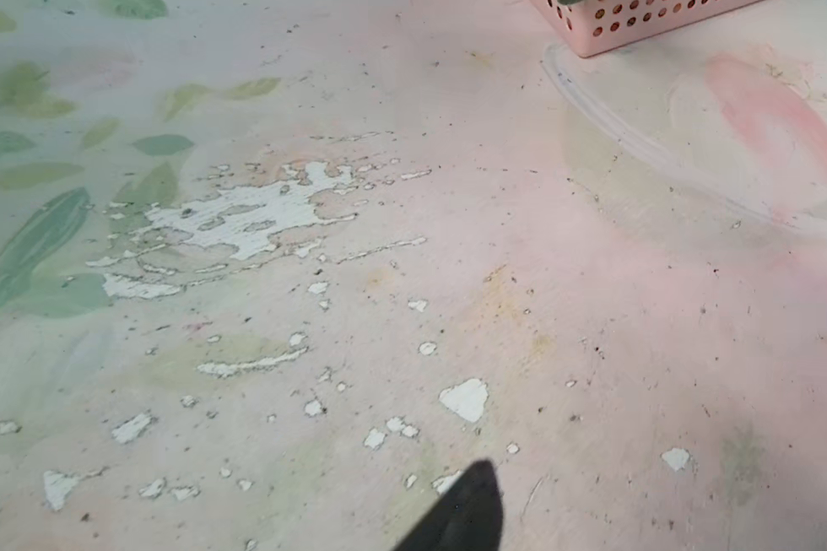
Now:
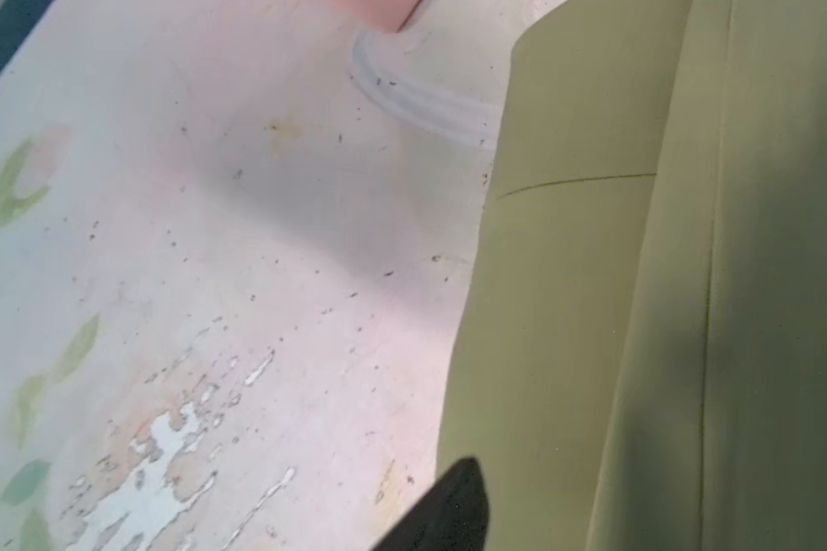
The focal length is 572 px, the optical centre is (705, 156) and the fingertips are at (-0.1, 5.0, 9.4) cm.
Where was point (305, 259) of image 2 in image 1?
[473, 134]
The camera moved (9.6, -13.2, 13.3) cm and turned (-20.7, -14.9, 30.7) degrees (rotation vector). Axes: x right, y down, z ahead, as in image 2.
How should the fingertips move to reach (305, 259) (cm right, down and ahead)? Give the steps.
Same point in image 1: (473, 134)
Lens distortion: small
Without the rotation = (473, 134) rotated by (20.7, 14.9, -30.7) degrees = (588, 18)
Disparity in x = 588 − 305 = 283 px
Pixels from centre = 588 − 705 = -117 px
Depth = (focal length × move right − pixels from centre × move ahead) / disparity = (572 × 9.6 − (-117) × 13.3) / 283 = (5491.2 − (-1556.1)) / 283 = 7047.3 / 283 = 24.9 cm
Right of the camera ≈ -17.5 cm
Down from the camera ≈ 4.2 cm
From the fingertips = (right, down, depth) − fingertips = (-17.5, 4.2, 24.9) − (-0.1, 5.0, 9.4) = (-17.4, -0.8, 15.5) cm
Would closing now pinch that exact spot? no
